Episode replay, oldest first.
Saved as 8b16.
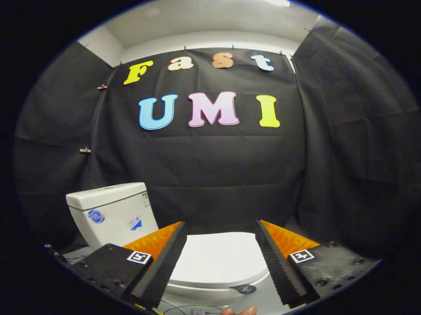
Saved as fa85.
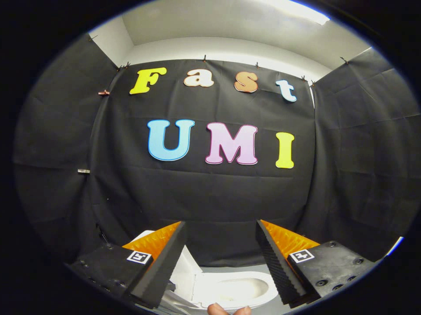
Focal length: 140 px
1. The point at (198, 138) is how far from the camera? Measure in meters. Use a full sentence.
From the viewpoint of this photo, the point at (198, 138) is 0.920 metres away.
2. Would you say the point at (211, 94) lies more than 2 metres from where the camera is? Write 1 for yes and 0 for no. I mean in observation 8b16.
0
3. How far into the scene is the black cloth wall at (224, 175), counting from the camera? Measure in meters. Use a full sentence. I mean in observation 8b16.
From the lens, the black cloth wall at (224, 175) is about 0.920 metres away.
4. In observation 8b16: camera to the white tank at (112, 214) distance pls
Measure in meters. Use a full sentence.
The camera depth at the white tank at (112, 214) is 0.317 metres.
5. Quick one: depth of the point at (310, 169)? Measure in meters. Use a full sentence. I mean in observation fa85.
From the lens, the point at (310, 169) is about 0.960 metres away.
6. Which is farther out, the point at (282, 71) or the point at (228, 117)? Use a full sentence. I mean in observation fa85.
Measured from the camera, the farther of the point at (282, 71) and the point at (228, 117) is the point at (282, 71).
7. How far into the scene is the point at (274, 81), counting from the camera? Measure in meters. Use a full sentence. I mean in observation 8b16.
Measured from the camera, the point at (274, 81) is 0.988 metres away.
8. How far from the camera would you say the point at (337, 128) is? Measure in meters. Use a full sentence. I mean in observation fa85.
Along the camera's viewing axis, the point at (337, 128) is 0.771 metres out.
